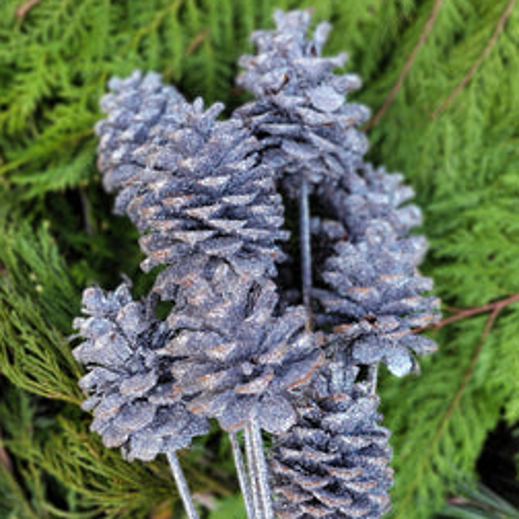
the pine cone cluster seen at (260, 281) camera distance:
28.2 centimeters
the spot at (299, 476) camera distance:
28.7 centimeters
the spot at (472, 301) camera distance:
39.2 centimeters
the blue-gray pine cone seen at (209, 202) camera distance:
28.1 centimeters
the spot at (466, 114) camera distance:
40.2 centimeters
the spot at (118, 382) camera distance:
28.2 centimeters
